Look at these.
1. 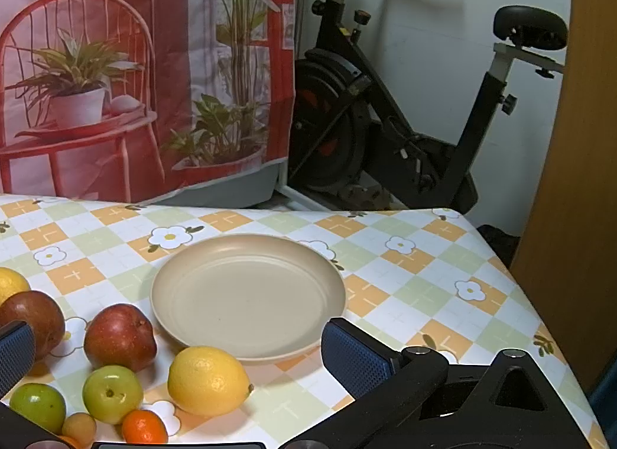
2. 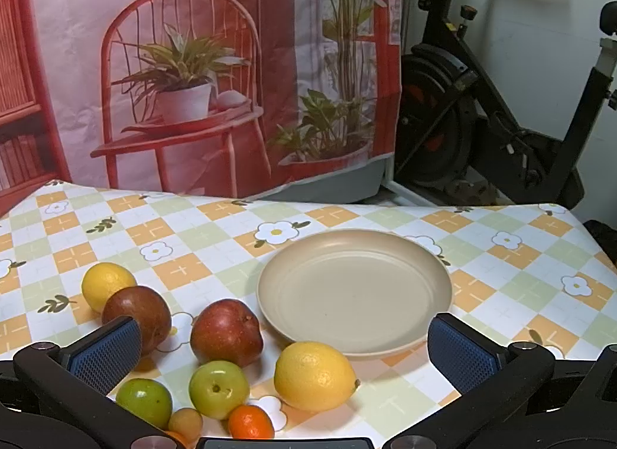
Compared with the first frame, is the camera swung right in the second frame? No.
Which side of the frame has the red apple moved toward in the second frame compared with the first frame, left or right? Right.
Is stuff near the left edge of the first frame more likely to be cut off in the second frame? No.
